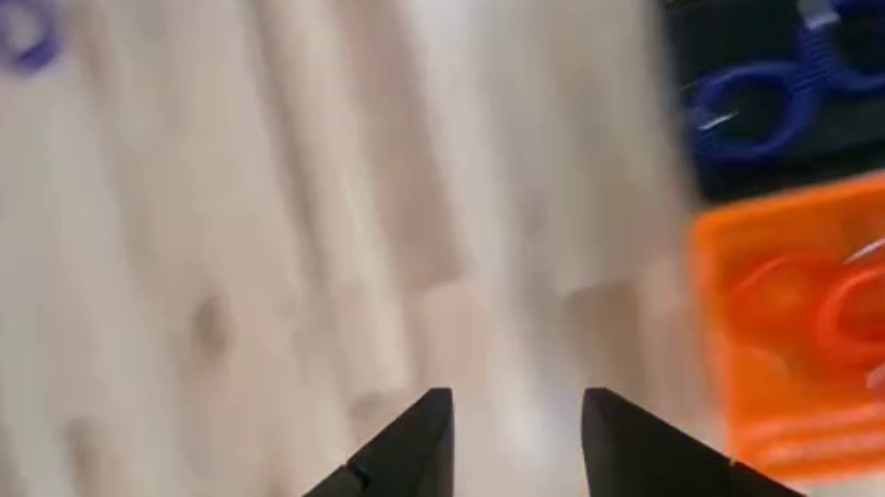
[request] In the camera image, which side of the gripper is the black basket seen at (827, 132) on: left or right?
[reply] Right
[request] Using the wrist camera's axes, express the position of the orange basket seen at (863, 419) relative to the black basket seen at (827, 132) as left/right, up/down and forward/back distances.
[reply] Right: 0.015 meters, down: 0.132 meters, back: 0.003 meters
